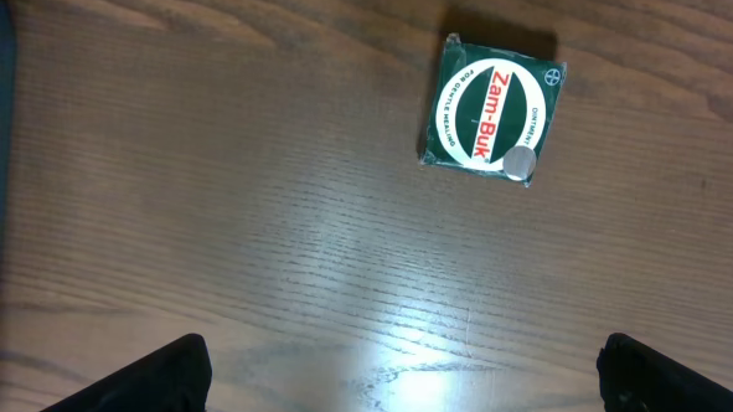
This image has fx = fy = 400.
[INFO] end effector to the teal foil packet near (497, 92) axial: 13.5cm.
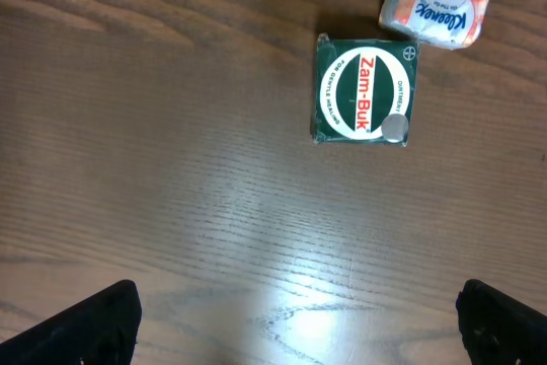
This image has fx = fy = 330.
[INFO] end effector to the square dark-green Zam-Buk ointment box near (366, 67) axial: 13.7cm.
